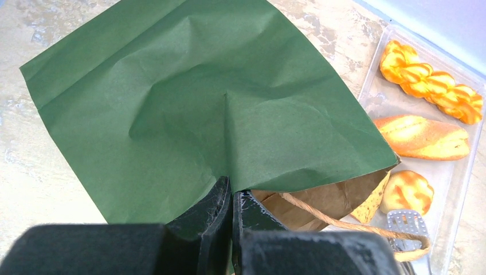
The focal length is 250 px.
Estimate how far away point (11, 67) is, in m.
0.315
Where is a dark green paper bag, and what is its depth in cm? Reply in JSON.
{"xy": [159, 101], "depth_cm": 21.6}
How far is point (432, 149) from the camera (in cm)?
37.9
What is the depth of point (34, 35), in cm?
32.5
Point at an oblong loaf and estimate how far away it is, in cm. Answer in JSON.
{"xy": [420, 137], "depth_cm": 37.2}
